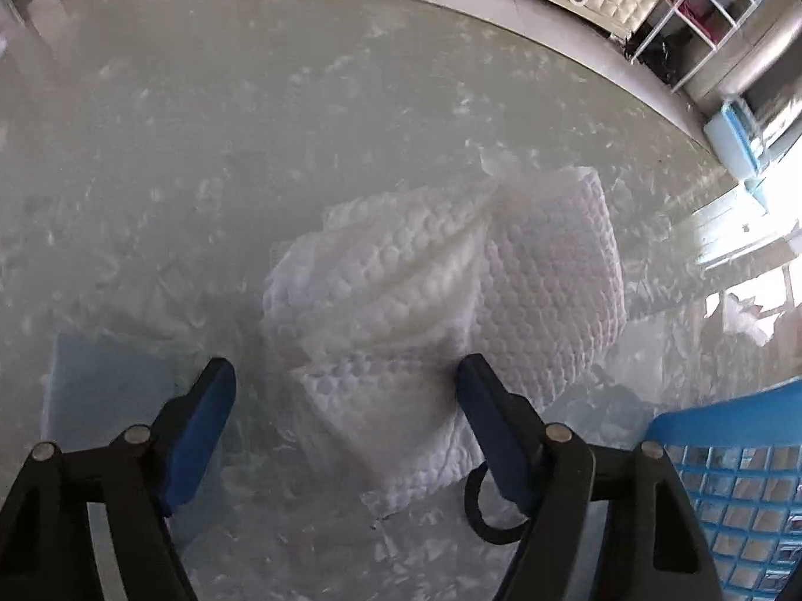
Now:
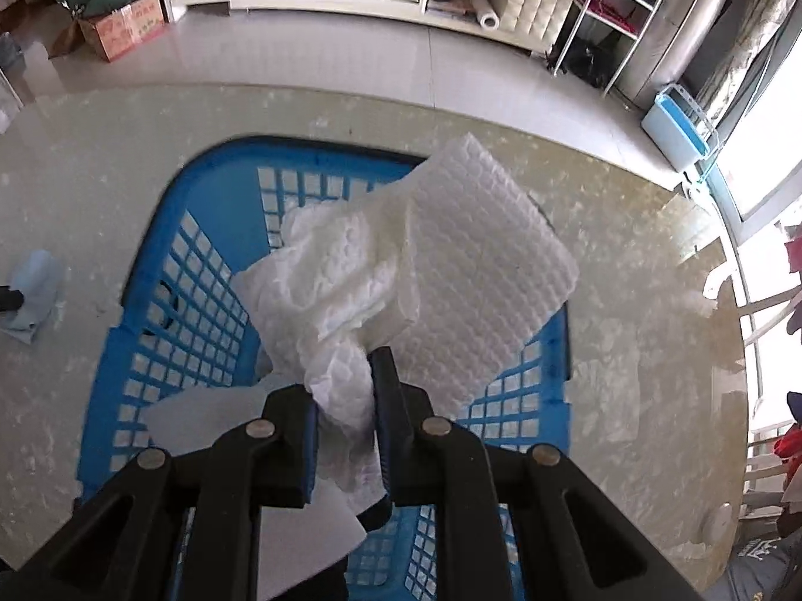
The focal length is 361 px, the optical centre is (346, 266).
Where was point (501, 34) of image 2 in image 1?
[585, 11]
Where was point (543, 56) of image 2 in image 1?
[621, 41]
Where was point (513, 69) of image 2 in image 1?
[590, 48]
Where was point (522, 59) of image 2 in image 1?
[601, 39]
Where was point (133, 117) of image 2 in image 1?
[278, 27]
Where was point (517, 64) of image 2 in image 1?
[595, 43]
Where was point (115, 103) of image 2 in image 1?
[225, 0]
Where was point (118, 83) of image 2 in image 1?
[150, 7]
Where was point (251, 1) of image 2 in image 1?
out of view
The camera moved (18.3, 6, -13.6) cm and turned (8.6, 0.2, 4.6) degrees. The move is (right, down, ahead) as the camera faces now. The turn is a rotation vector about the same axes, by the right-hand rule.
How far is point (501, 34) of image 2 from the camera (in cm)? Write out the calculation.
Match in image 1: (585, 11)
Lens distortion: too large to triangulate
Depth by eye ~ 113.0 cm
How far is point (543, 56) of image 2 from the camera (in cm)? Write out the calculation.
Match in image 1: (621, 41)
Lens distortion: too large to triangulate
Depth by eye ~ 117.1 cm
